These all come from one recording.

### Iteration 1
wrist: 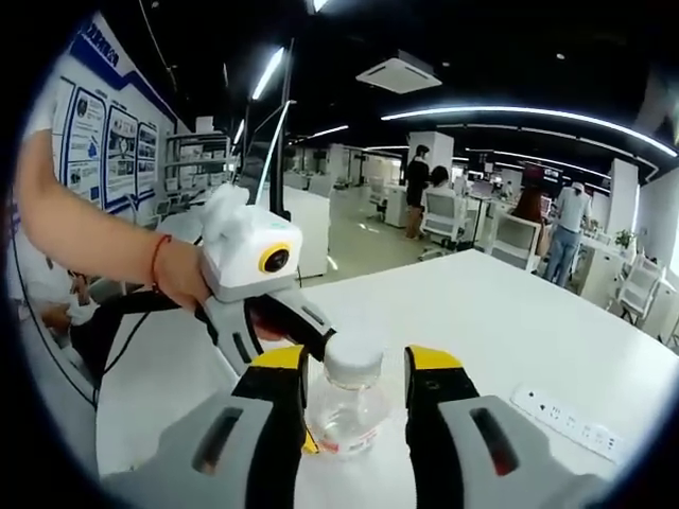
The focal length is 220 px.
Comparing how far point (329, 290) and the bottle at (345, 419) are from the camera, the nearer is the bottle at (345, 419).
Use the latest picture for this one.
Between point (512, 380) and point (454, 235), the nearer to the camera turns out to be point (512, 380).

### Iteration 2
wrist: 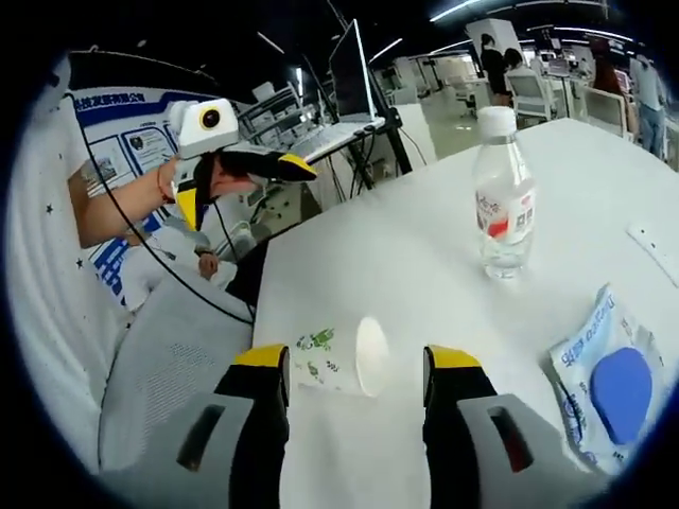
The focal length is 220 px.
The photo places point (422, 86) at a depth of 401.9 cm.

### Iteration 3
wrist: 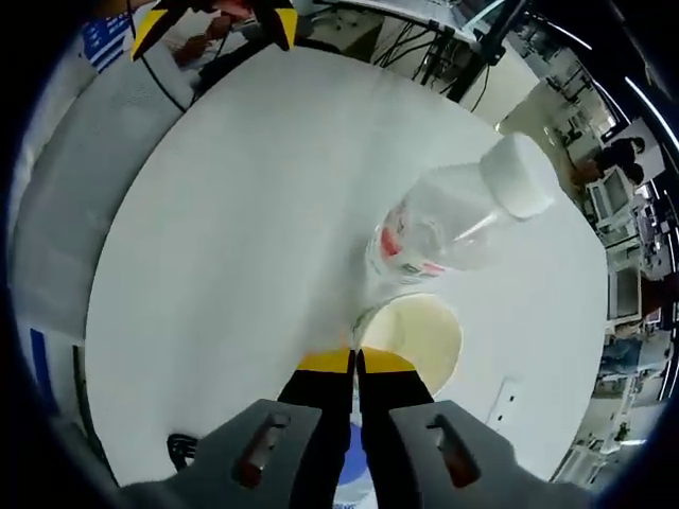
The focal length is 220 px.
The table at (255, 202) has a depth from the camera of 21.1 cm.
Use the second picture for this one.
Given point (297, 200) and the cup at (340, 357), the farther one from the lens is point (297, 200).
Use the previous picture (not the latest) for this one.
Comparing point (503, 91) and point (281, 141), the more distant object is point (281, 141).
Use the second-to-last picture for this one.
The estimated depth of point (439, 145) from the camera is 262.9 cm.
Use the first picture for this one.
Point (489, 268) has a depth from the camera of 68.0 cm.
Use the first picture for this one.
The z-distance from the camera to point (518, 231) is 153.2 cm.
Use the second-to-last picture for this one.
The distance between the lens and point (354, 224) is 42.0 cm.
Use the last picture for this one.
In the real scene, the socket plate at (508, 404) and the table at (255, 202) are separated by 42.6 cm, point to point.
